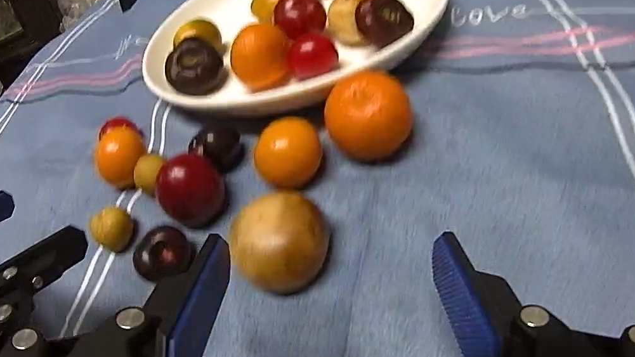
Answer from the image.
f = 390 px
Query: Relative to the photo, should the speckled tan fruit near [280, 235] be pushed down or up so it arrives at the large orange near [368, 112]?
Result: up
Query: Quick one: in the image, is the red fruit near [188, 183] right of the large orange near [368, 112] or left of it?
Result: left
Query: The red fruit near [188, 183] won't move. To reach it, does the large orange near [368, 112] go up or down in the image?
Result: down
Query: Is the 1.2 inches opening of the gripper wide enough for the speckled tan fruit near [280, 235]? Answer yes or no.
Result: no
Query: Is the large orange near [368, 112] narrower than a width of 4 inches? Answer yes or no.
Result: yes
